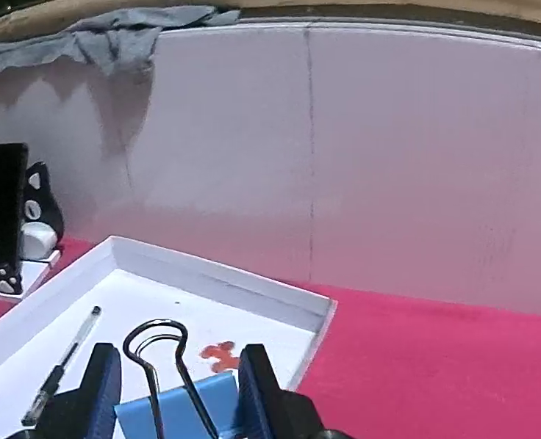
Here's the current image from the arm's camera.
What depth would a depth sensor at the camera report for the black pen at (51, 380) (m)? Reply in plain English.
The distance from the camera to the black pen at (51, 380) is 0.328 m.

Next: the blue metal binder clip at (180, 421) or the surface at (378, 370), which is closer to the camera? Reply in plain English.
Of the blue metal binder clip at (180, 421) and the surface at (378, 370), the camera is closer to the blue metal binder clip at (180, 421).

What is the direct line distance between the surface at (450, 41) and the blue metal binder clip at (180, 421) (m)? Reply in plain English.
The segment joining the surface at (450, 41) and the blue metal binder clip at (180, 421) has a length of 0.335 m.

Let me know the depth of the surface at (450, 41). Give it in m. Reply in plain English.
The camera sees the surface at (450, 41) at a depth of 0.321 m.

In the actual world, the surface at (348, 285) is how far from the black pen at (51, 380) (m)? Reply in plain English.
The actual distance between the surface at (348, 285) and the black pen at (51, 380) is close to 0.294 m.

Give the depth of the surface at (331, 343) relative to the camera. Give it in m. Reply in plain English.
In this image, the depth of the surface at (331, 343) is roughly 0.385 m.

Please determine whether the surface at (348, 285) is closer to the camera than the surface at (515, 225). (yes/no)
No.

